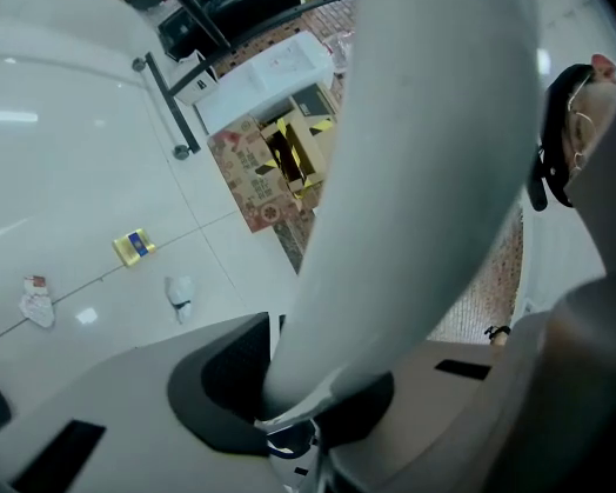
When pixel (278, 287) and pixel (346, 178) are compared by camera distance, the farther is pixel (278, 287).
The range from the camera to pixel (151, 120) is 405 mm.
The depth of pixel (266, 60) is 647 mm.
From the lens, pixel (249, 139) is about 785 mm away.
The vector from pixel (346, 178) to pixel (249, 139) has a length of 952 mm.
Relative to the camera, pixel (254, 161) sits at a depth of 829 mm.
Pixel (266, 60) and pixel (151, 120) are 720 mm apart.
